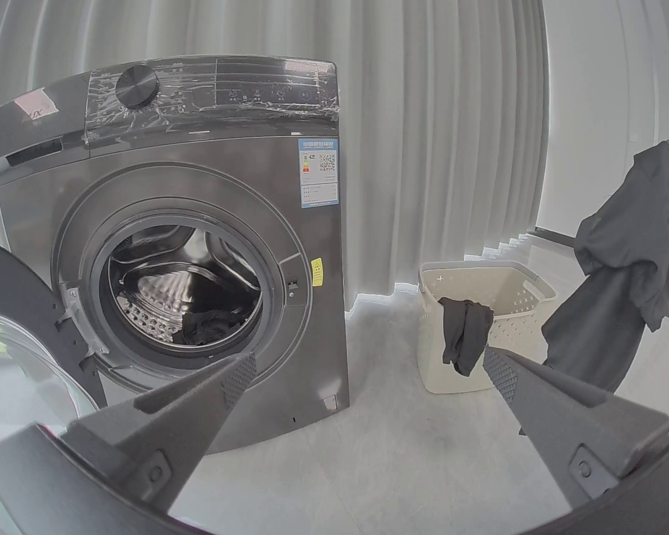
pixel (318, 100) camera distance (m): 0.31
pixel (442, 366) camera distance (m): 0.61
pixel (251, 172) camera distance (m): 0.33
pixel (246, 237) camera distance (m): 0.38
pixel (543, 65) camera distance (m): 1.11
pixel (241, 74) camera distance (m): 0.26
